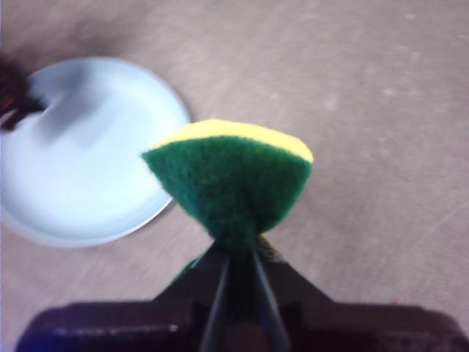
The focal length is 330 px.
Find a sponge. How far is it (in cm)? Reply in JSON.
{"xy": [234, 184], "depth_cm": 9.8}
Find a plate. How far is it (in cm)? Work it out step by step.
Pixel: (80, 177)
Edges: (67, 247), (113, 58)
Apparent span = sqrt((113 - 67)^2 + (247 - 58)^2) = 195 px
Physical span: about 20.1 cm
Depth = focal length * physical span / apparent span = 330 * 20.1 / 195 = 34.0 cm
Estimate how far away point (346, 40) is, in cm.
46.2
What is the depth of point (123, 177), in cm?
34.3
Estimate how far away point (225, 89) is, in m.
0.405
